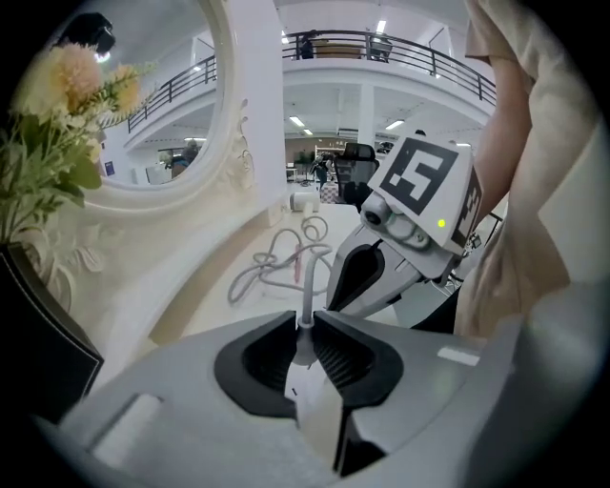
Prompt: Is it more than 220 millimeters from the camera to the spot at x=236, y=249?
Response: yes

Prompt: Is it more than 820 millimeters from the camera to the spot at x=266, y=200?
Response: no

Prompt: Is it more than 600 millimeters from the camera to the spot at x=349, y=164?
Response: yes

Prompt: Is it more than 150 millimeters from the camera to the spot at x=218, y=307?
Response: yes

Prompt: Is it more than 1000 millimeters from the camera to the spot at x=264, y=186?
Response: no

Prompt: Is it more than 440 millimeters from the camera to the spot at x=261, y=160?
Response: yes

